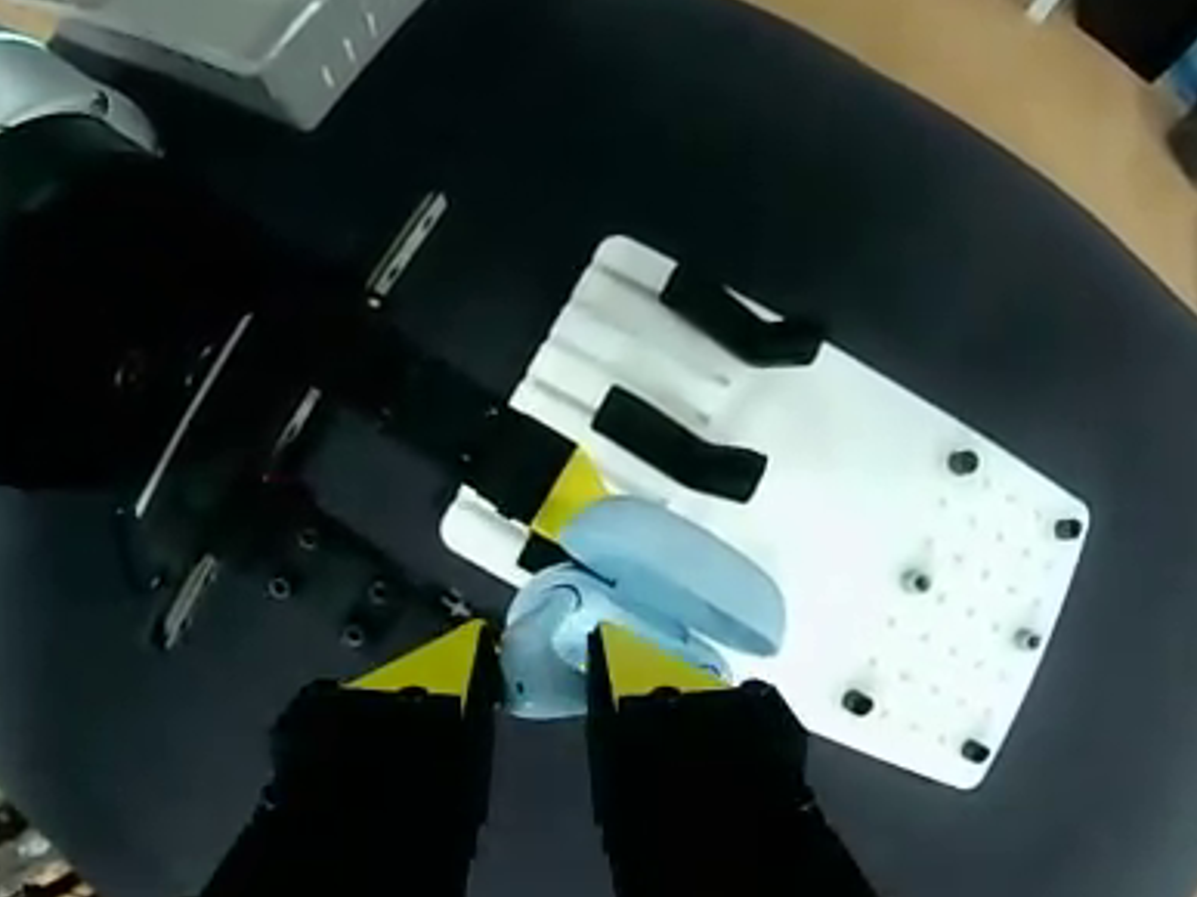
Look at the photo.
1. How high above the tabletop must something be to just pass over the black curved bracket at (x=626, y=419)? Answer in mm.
42
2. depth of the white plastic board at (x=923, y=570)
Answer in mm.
262
